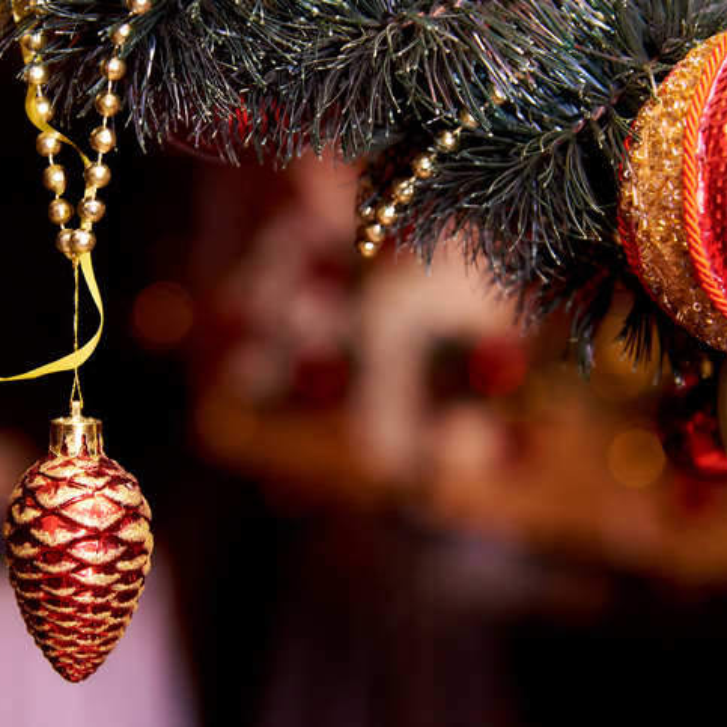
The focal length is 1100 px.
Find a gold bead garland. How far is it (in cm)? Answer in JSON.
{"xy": [407, 185], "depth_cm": 34.0}
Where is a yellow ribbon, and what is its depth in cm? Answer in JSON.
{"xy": [33, 374], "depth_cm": 31.1}
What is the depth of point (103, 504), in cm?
29.8
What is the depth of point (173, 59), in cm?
30.2
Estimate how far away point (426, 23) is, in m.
0.291
